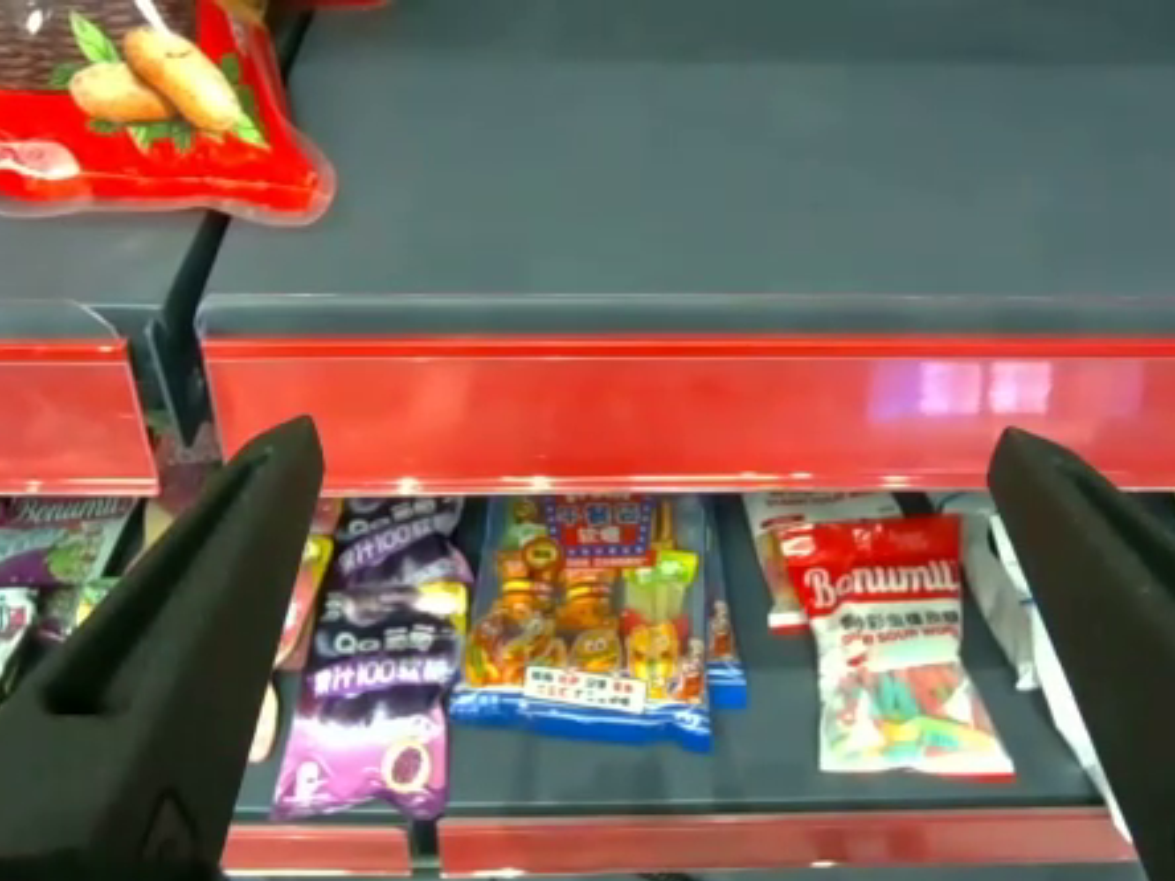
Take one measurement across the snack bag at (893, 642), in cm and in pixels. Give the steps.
Actual size ~ 16.7 cm
Edges: (871, 522), (917, 769)
Size in the image = sqrt((917 - 871)**2 + (769 - 522)**2) = 251 px
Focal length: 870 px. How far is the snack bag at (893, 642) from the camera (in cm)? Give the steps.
Distance from the camera = focal length * actual size / size in the image = 870 * 16.7 / 251 = 57.9 cm
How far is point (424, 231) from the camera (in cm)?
21.8
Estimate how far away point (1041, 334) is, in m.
0.207
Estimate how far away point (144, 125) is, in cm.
21.7
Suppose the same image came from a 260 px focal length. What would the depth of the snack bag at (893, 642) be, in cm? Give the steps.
Distance from the camera = focal length * actual size / size in the image = 260 * 16.7 / 251 = 17.3 cm
